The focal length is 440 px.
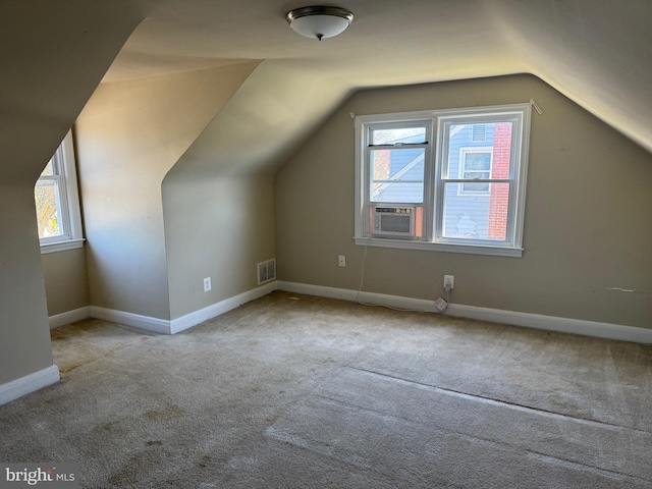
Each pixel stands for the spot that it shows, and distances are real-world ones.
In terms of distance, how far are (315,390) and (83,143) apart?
290cm

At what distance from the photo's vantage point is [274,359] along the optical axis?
10.2 ft

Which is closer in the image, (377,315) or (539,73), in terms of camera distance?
(539,73)

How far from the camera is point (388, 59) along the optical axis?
294cm

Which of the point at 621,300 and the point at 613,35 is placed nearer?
the point at 613,35

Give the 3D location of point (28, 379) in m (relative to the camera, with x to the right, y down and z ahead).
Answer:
(-1.80, 0.82, 2.66)

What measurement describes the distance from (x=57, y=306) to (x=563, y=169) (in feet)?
14.2

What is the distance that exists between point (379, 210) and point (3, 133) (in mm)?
2951

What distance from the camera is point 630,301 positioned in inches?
132

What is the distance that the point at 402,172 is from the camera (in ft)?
13.5

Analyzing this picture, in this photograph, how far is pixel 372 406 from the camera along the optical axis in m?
2.48

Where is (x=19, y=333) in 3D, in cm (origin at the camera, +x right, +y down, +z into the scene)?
(-182, 53, 262)

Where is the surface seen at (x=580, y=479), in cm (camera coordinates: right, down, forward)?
(110, 101, 190)

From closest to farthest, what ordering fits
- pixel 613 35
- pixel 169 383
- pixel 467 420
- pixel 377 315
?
1. pixel 613 35
2. pixel 467 420
3. pixel 169 383
4. pixel 377 315

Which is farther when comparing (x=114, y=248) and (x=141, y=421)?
(x=114, y=248)

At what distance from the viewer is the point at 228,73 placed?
3027 mm

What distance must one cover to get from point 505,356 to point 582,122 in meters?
1.84

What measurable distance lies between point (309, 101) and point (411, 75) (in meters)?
0.86

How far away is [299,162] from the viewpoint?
4527mm

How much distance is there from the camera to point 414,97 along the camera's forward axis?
153 inches

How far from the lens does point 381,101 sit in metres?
4.03

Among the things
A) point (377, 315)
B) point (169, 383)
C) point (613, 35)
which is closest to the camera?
point (613, 35)

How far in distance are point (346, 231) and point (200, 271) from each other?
147 centimetres
